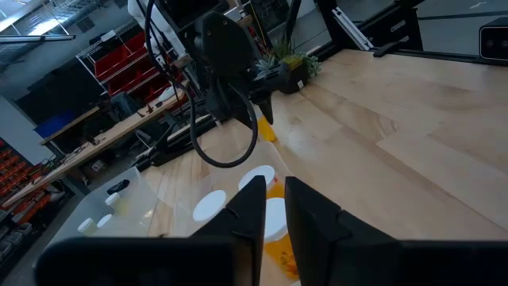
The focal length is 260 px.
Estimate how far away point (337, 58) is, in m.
0.687
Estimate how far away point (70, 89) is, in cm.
378.8
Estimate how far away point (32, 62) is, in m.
3.897
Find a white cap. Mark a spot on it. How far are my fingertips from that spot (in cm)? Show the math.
Where the fingertips would meet: pixel (279, 190), depth ~ 11.0 cm
White cap: pixel (210, 205), depth ~ 29.1 cm
Forward = object depth - fingertip depth = 29.1 - 11.0 = 18.1 cm
Right of the fingertips ~ -6.1 cm
Down from the fingertips ~ 4.8 cm
Straight-line distance = sqrt(forward**2 + right**2 + down**2) = sqrt(18.1**2 + (-6.1)**2 + 4.8**2) = 19.7 cm
